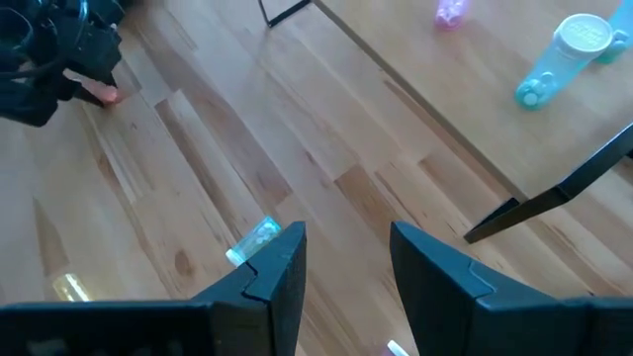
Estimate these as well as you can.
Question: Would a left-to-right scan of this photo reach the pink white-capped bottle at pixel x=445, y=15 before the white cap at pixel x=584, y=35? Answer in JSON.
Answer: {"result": "yes"}

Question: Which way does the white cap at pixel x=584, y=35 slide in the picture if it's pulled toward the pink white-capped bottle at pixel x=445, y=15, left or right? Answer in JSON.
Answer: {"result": "left"}

